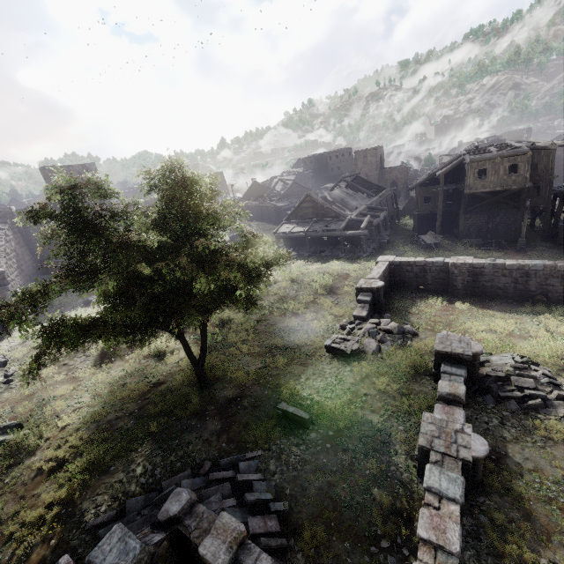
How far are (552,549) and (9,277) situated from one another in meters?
35.0

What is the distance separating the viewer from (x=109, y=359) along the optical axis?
1603 cm

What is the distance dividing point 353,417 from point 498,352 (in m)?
7.96

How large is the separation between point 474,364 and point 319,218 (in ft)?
80.1

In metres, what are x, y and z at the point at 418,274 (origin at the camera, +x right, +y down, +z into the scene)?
(10.06, -0.55, 20.83)

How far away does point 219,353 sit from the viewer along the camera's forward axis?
626 inches

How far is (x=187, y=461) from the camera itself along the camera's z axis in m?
9.48

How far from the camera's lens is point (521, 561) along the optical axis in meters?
6.35

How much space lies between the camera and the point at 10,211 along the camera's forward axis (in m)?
29.1

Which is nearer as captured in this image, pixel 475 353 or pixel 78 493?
pixel 78 493

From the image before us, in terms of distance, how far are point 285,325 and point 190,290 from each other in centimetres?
975

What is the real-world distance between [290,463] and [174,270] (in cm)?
740

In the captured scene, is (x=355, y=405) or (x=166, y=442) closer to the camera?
(x=166, y=442)

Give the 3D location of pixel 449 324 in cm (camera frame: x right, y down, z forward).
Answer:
(971, 247, 1631)

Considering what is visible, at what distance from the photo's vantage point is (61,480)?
30.4ft

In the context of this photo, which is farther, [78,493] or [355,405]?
[355,405]

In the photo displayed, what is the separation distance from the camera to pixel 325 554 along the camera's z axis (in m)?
6.89

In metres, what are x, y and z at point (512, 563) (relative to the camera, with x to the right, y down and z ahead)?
(5.18, 6.33, 6.34)

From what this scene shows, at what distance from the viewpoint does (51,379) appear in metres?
14.8

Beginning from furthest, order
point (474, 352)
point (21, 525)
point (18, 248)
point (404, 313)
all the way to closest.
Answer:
1. point (18, 248)
2. point (404, 313)
3. point (474, 352)
4. point (21, 525)

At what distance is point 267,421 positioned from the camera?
1063 cm

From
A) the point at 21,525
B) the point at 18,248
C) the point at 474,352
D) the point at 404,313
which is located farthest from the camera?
the point at 18,248

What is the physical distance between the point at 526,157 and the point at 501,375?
24330 millimetres
